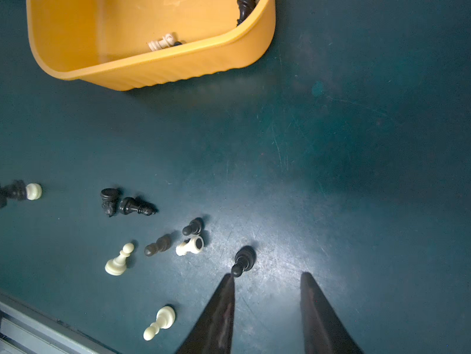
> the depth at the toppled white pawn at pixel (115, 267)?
approx. 23.6 centimeters
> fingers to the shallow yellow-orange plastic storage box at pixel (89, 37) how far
approx. 32.0 centimeters
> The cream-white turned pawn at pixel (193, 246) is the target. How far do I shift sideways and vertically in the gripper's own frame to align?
7.4 centimeters left, 7.2 centimeters down
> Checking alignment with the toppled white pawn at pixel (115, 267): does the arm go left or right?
left
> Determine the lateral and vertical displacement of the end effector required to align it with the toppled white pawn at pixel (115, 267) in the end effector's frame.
17.6 centimeters left, 11.1 centimeters down
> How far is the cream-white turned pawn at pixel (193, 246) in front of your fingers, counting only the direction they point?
approx. 9.5 centimeters
